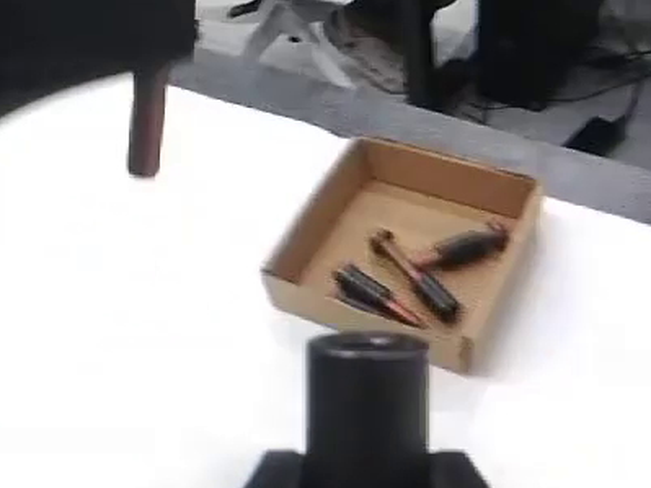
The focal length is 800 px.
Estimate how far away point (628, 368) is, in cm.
51.4
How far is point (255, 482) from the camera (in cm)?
10.5
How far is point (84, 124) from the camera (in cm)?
73.9
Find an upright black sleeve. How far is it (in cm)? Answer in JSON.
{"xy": [364, 439], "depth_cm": 10.9}
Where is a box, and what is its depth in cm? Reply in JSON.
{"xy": [367, 315], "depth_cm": 51.9}
